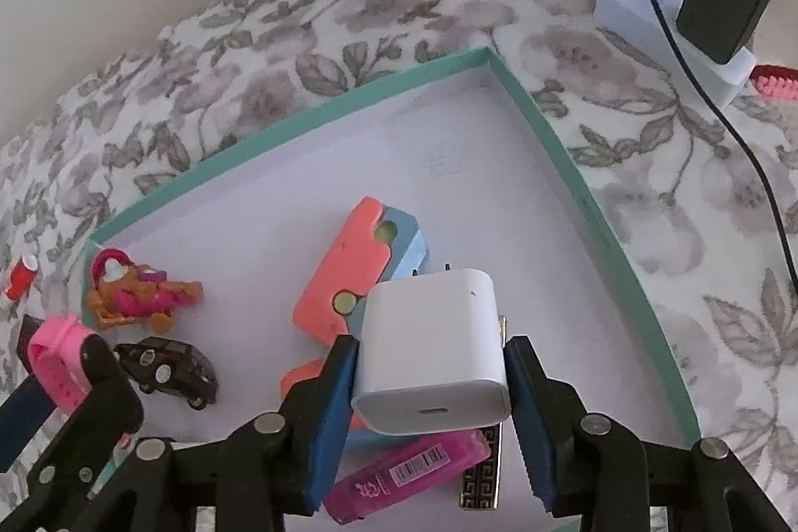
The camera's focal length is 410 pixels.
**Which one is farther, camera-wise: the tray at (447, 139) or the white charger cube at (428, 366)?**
The tray is further.

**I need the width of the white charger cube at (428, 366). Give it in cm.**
It's about 3.8 centimeters across.

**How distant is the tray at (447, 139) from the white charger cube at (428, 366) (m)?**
Somewhere around 0.148 meters.

